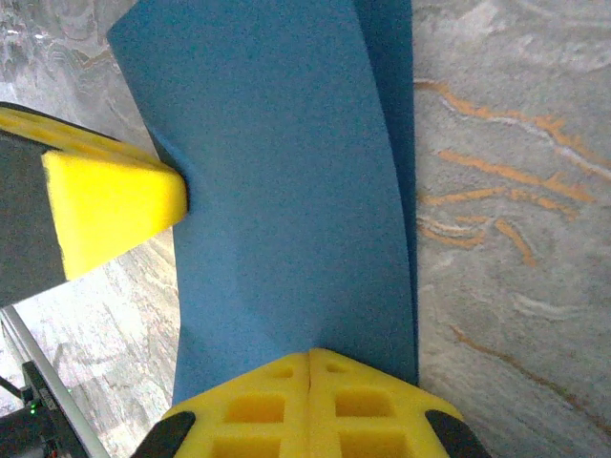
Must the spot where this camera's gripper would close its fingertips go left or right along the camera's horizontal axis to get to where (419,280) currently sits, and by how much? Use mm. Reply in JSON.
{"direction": "right", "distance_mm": 20}

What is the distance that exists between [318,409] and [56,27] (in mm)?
217

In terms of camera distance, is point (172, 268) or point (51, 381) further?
point (51, 381)

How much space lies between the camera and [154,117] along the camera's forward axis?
5.08 inches

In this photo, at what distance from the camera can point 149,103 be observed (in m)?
0.13

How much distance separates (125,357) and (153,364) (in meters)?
0.04

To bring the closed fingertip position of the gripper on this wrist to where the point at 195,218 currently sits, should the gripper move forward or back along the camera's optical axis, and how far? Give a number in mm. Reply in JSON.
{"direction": "forward", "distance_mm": 28}

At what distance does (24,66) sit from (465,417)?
302 millimetres

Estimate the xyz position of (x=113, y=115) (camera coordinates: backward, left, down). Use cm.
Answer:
(-15.5, 8.1, -4.8)

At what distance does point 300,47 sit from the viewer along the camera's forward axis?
3.07 inches

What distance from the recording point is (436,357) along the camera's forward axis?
0.07 m

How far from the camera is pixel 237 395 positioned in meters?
0.07

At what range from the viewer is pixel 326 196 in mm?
81

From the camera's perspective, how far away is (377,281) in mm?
76

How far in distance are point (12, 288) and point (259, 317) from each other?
0.216ft

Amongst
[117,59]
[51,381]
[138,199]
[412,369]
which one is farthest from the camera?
[51,381]

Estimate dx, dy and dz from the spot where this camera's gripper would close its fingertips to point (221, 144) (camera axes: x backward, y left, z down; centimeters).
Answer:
(-1.0, 2.5, -5.9)

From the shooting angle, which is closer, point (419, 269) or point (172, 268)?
point (419, 269)

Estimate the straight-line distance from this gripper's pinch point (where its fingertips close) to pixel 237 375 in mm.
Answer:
38

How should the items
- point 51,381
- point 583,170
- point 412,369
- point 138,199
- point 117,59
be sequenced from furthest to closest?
point 51,381
point 117,59
point 138,199
point 412,369
point 583,170

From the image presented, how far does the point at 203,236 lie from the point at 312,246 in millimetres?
48

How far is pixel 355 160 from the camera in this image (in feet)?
0.24

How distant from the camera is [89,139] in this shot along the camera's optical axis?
0.399 ft

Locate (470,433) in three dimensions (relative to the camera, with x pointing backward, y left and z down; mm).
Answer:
(-57, -25, 31)

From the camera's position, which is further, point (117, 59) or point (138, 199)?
point (117, 59)

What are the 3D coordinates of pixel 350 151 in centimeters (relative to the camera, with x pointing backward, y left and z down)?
(-7.4, -0.9, -1.6)
